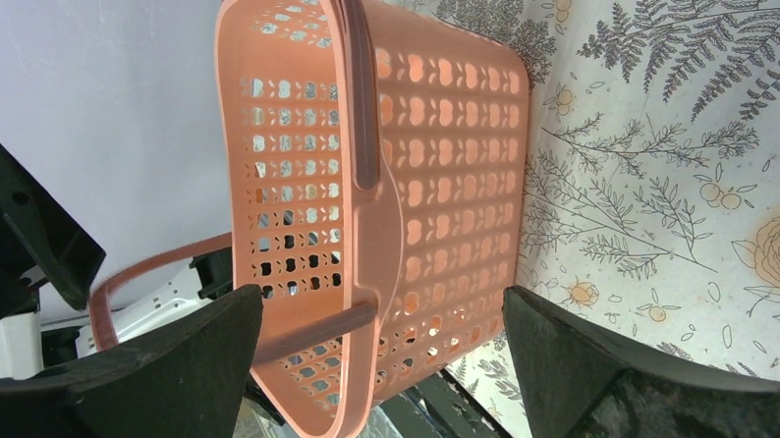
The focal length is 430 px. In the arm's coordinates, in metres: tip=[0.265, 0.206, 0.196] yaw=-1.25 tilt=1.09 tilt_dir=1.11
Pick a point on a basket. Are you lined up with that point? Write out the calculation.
Basket: at (435, 197)
Going straight down, the gripper lands at: (637, 232)
Gap right in the picture ≈ -0.064 m
Gap up in the picture ≈ 0.022 m
Picture right, in the arm's axes = (cos(yaw), sin(yaw)) = (cos(-1.25), sin(-1.25)) = (0.315, -0.949)
Picture up, in the arm's axes = (-sin(yaw), cos(yaw)) = (0.949, 0.315)
Move = gap right * picture right + gap up * picture up = -0.064 * (0.315, -0.949) + 0.022 * (0.949, 0.315) = (0.001, 0.068) m
New position = tip + move = (0.265, 0.206) + (0.001, 0.068) = (0.266, 0.274) m
Length of the move = sqrt(0.001^2 + 0.068^2) = 0.068 m
Lined up (within 0.02 m)? 0.068 >= 0.02, so no
